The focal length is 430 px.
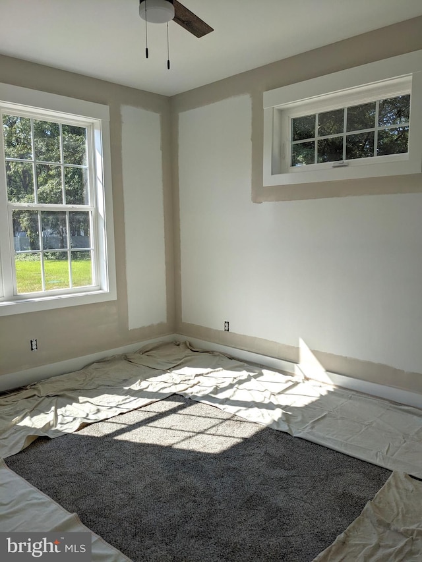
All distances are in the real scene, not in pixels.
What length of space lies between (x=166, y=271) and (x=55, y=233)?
4.65 feet

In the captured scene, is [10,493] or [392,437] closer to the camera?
[10,493]

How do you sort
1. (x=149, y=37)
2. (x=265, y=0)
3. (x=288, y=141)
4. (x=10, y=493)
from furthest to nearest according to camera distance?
(x=288, y=141) > (x=149, y=37) > (x=265, y=0) > (x=10, y=493)

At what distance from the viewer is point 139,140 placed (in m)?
4.74

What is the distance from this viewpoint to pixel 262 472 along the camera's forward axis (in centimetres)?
258

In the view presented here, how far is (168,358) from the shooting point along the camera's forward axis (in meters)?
4.65

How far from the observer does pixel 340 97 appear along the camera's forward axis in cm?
366

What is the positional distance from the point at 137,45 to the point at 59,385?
118 inches

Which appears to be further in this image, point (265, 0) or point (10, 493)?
point (265, 0)

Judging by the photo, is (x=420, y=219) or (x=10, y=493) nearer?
(x=10, y=493)

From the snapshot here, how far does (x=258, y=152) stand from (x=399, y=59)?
1423 millimetres

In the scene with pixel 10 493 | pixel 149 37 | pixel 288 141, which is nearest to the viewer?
pixel 10 493

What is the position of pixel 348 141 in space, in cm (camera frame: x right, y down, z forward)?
(116, -118, 366)

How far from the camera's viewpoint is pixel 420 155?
3184mm

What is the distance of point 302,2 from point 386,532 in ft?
10.5

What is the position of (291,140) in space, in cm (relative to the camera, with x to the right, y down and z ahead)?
(76, -132, 407)

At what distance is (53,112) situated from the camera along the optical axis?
4.05 meters

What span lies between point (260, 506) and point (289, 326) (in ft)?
6.89

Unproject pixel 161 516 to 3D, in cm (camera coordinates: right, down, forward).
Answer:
(-25, 119, 219)

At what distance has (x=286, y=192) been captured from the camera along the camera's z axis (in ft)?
13.3

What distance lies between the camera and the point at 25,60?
3824 millimetres

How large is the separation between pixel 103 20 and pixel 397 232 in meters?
2.69

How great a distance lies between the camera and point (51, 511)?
221 centimetres
